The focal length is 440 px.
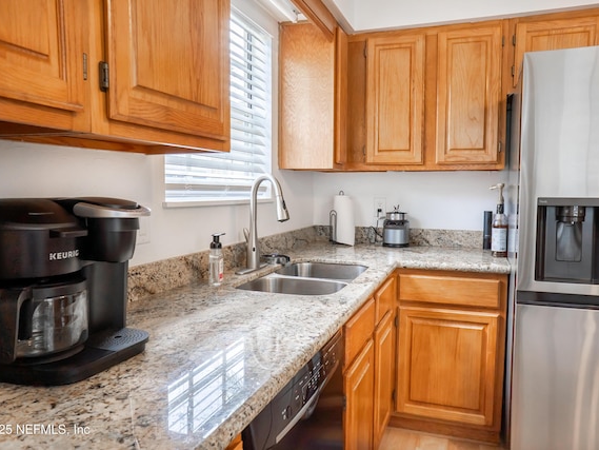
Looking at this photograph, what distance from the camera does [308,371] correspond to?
1062 mm

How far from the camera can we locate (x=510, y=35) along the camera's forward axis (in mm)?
2301

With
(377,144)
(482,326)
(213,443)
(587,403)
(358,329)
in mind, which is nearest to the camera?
(213,443)

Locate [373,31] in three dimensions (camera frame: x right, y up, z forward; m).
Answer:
(0.43, 1.13, 2.56)

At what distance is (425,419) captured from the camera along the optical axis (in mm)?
2331

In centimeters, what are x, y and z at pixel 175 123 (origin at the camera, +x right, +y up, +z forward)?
(-30, 25, 109)

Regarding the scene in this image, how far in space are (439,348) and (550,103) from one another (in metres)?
1.26

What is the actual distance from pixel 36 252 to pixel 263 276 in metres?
1.16

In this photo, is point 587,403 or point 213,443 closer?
point 213,443

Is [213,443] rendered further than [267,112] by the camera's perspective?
No

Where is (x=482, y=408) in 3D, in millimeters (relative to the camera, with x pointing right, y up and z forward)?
(924, -923, 2202)

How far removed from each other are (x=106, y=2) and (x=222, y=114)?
1.50 feet

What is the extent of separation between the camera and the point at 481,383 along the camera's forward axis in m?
2.19

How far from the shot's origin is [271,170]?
2.44 metres

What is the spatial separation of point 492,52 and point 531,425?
1.85m

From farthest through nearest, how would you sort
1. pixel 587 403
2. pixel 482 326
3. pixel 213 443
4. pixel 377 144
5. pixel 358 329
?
pixel 377 144 → pixel 482 326 → pixel 587 403 → pixel 358 329 → pixel 213 443

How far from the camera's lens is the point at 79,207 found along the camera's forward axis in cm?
89

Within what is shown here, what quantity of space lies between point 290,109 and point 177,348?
1786 mm

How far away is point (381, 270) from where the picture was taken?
2009mm

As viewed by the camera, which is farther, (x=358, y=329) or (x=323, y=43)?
(x=323, y=43)

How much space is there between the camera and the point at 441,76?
2424mm

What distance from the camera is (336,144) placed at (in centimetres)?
246

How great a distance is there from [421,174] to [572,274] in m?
1.16
